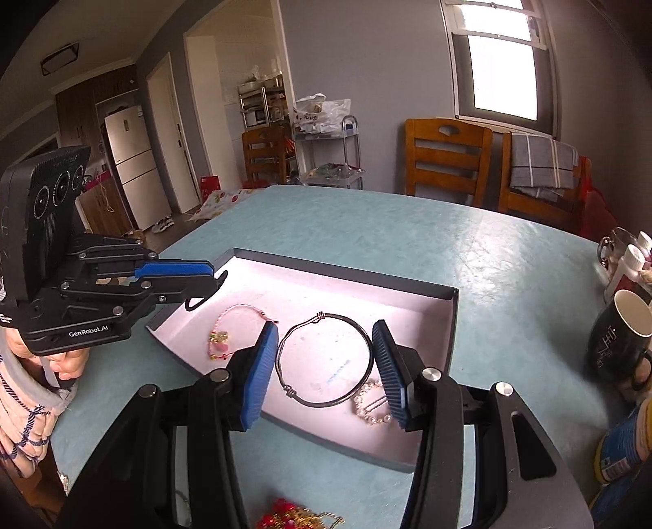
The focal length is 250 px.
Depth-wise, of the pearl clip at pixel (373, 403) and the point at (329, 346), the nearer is the pearl clip at pixel (373, 403).
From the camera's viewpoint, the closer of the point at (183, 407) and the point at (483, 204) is the point at (183, 407).
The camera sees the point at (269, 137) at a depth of 148.8 centimeters.
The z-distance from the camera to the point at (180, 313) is 27.0 centimeters.
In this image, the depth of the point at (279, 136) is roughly 143.8 centimeters.
